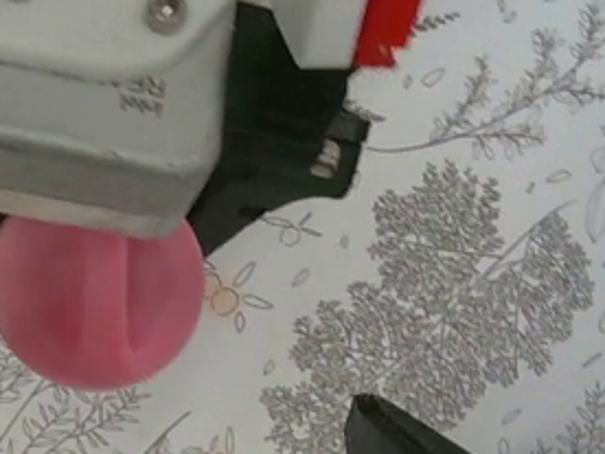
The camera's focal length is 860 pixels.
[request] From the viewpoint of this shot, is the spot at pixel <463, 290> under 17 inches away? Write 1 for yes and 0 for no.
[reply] 1
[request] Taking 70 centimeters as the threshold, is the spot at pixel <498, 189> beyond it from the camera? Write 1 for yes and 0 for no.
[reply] 0
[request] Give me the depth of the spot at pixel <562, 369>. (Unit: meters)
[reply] 0.334 meters
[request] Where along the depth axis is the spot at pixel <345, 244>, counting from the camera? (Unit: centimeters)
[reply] 30.6 centimeters
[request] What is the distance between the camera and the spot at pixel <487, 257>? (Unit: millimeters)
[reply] 322 millimeters
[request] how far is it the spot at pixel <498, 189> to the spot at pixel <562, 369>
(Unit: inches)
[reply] 2.8 inches
